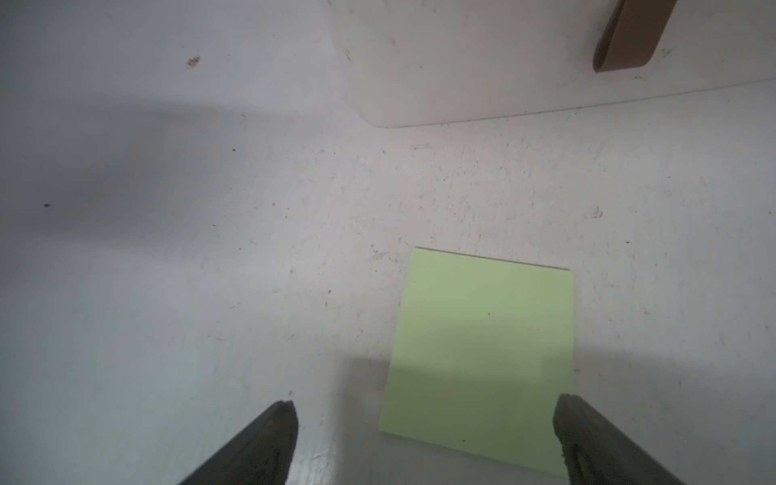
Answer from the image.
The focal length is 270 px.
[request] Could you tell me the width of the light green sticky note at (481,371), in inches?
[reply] Best guess: 3.1in.
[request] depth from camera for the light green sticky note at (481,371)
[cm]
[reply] It's about 12.1cm away.
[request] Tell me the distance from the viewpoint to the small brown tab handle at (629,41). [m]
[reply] It's roughly 0.111m from the lens.
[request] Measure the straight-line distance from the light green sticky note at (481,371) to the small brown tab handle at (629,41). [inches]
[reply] Roughly 5.6in in a straight line.
